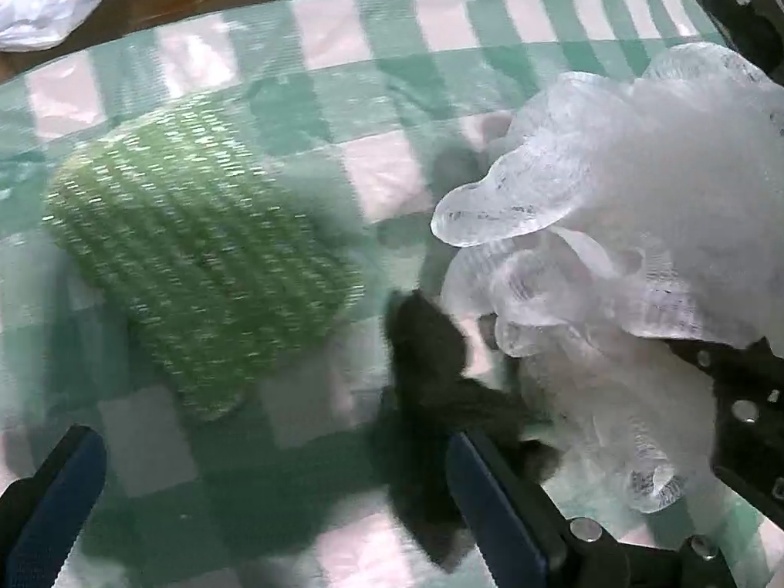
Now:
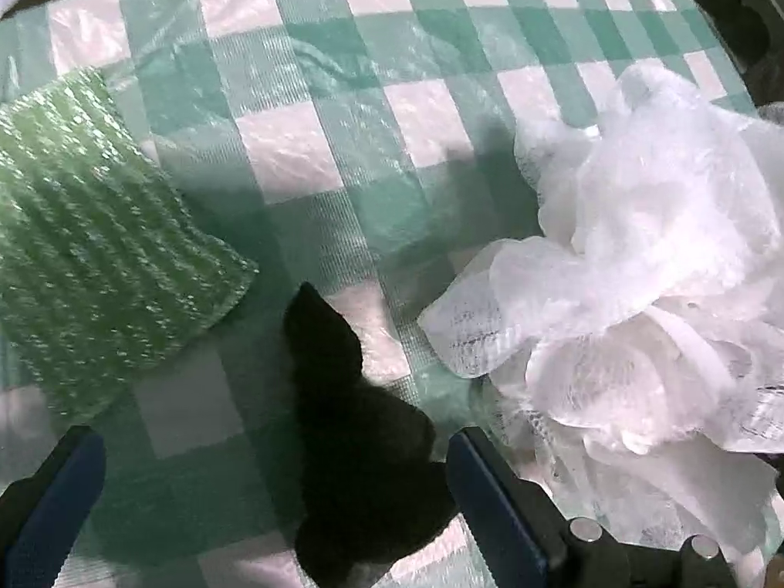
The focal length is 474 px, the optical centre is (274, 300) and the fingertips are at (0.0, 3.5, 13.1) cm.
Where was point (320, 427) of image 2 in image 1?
[425, 418]
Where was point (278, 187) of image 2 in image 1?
[378, 206]
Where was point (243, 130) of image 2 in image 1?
[345, 154]
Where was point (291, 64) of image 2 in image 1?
[383, 96]
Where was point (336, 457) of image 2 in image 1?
[439, 443]
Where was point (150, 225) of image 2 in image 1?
[279, 238]
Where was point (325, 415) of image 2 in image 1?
[431, 408]
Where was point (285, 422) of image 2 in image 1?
[395, 415]
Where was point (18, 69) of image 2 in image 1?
[131, 88]
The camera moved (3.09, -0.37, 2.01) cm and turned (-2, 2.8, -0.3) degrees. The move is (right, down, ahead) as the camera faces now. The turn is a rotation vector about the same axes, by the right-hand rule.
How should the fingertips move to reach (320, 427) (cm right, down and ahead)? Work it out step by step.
In image 1: (425, 418)
Lens distortion: too large to triangulate
Estimated depth ≈ 14.7 cm
Right of the camera ≈ 1.5 cm
Down from the camera ≈ 4.1 cm
From the fingertips = (right, down, depth) - fingertips = (1.5, 4.1, 14.7) - (0.0, 3.5, 13.1) = (1.5, 0.6, 1.6) cm
Would closing now pinch that exact spot? maybe
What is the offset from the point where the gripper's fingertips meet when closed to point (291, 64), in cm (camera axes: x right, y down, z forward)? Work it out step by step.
In image 1: (383, 96)
Lens distortion: too large to triangulate
Estimated depth ≈ 16.0 cm
Right of the camera ≈ 0.6 cm
Down from the camera ≈ -8.7 cm
From the fingertips = (right, down, depth) - fingertips = (0.6, -8.7, 16.0) - (0.0, 3.5, 13.1) = (0.6, -12.2, 2.9) cm
Would closing now pinch that exact spot? no
